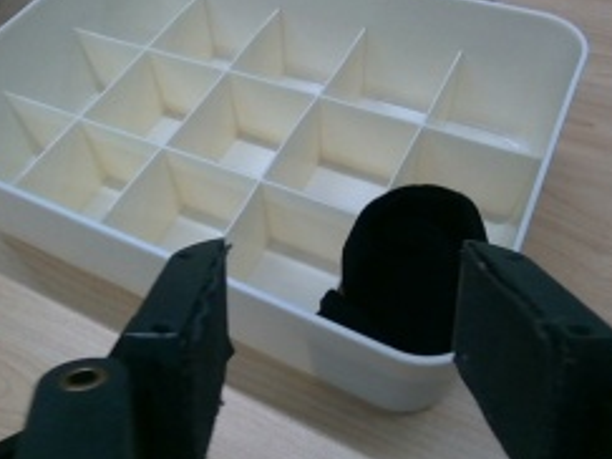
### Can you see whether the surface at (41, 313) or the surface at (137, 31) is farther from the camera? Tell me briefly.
the surface at (137, 31)

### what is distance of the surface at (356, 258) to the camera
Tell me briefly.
It's roughly 21.2 cm from the lens.

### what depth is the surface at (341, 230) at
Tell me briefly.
Estimated at 25.6 cm.

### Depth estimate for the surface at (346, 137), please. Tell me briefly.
Somewhere near 30.0 cm.

